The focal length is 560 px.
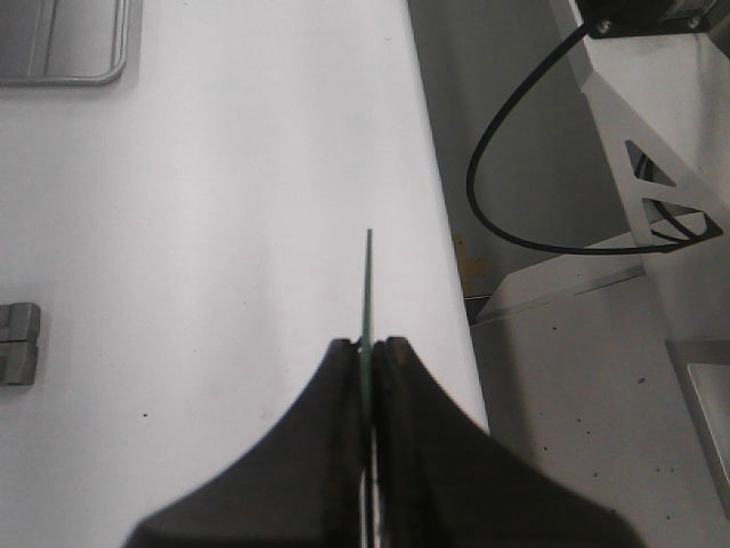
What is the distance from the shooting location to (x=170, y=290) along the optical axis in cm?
29.0

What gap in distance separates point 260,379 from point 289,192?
4.19 inches

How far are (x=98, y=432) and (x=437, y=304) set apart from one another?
0.580ft

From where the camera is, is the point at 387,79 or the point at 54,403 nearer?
the point at 54,403

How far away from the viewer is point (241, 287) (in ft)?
0.969

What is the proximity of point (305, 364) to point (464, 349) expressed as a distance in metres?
0.085

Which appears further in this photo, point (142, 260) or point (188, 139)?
point (188, 139)

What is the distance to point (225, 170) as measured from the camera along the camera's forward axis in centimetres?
32.1

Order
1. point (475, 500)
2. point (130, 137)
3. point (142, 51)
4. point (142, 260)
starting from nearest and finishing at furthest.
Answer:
point (475, 500)
point (142, 260)
point (130, 137)
point (142, 51)

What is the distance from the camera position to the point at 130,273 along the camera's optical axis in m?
0.291

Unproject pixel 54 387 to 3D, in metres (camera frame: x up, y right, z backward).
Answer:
(-0.065, -0.147, -0.265)

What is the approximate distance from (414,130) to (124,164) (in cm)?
17.1

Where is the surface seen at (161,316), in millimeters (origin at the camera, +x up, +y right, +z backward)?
(-34, -103, -284)

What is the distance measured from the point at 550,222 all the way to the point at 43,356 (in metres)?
1.111

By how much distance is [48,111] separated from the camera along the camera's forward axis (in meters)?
0.322

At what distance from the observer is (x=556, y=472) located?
650 mm

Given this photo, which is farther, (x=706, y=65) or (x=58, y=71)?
(x=706, y=65)

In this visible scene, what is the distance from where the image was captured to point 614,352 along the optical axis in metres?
0.607

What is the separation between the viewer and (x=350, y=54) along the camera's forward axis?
366 mm

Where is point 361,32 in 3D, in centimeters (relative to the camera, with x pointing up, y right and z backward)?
(14.4, -0.3, -37.4)

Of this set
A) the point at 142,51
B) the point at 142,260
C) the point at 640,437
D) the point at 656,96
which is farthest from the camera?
the point at 640,437

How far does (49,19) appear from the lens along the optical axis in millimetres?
343

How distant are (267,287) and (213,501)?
23.8cm
